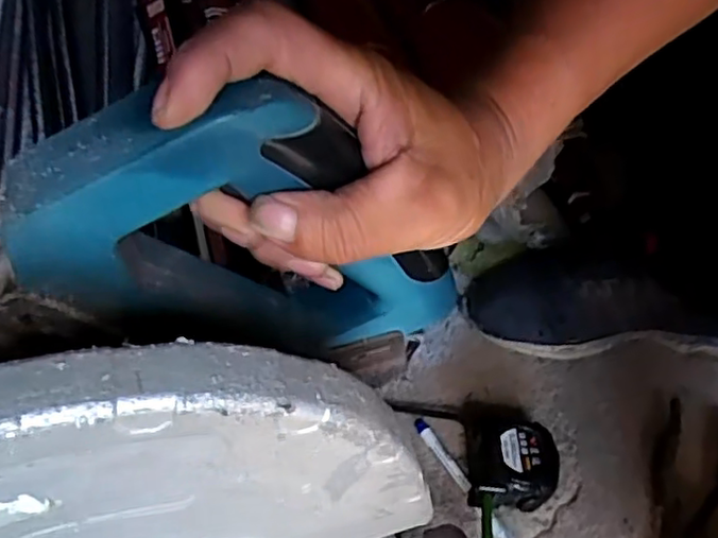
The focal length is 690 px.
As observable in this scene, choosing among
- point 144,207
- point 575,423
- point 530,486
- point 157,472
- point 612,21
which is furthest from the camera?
point 575,423

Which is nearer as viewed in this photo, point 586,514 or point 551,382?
point 586,514

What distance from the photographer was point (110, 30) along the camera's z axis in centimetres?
88.5

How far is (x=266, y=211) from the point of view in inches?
9.71

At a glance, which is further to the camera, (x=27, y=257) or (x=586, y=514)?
(x=586, y=514)

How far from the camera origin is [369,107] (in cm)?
25.0

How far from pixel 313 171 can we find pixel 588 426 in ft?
1.42

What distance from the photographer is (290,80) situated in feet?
0.79

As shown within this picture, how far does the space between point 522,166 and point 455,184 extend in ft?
0.19

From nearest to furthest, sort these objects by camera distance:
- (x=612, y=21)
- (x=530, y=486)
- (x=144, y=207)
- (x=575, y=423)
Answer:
1. (x=144, y=207)
2. (x=612, y=21)
3. (x=530, y=486)
4. (x=575, y=423)

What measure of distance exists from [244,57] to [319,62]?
0.03m

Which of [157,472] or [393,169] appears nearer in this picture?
[157,472]

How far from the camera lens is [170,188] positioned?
0.24 meters

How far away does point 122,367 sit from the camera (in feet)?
0.63

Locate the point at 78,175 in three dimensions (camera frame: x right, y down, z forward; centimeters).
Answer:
(-9.2, -3.1, 23.0)

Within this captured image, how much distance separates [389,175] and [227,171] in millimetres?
57

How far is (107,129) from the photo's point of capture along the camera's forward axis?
0.770 ft

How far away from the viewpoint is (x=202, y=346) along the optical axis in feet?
0.67

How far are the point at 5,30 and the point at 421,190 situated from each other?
0.80m

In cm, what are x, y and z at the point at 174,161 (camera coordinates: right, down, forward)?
(-6.0, -3.5, 22.8)

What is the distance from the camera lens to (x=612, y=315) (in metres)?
0.60

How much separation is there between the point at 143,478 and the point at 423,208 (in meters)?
0.13

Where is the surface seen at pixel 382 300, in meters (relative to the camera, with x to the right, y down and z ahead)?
(0.011, 0.015, 0.327)
